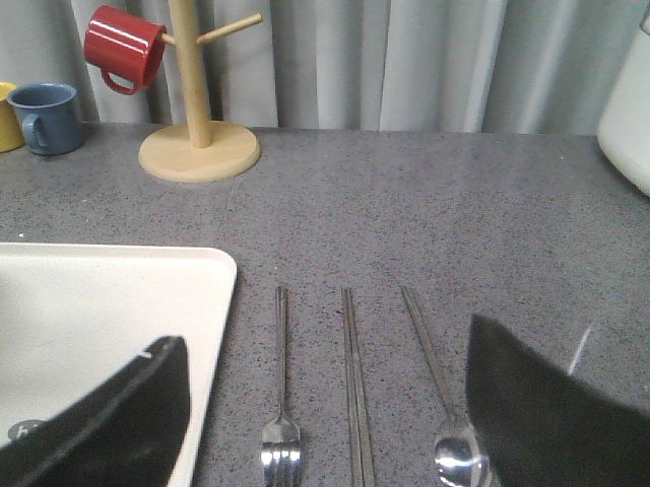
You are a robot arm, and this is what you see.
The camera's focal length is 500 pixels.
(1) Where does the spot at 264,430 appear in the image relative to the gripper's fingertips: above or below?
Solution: Below.
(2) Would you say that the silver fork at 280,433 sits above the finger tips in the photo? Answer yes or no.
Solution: No.
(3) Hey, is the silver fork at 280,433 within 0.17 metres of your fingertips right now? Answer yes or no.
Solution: No.
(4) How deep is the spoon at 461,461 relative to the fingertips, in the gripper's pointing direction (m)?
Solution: 0.154 metres.
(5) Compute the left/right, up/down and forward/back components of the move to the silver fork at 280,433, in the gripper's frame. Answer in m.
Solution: Left by 0.031 metres / down by 0.171 metres / forward by 0.167 metres.
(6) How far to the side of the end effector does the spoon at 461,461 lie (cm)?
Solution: Right by 8.5 centimetres.
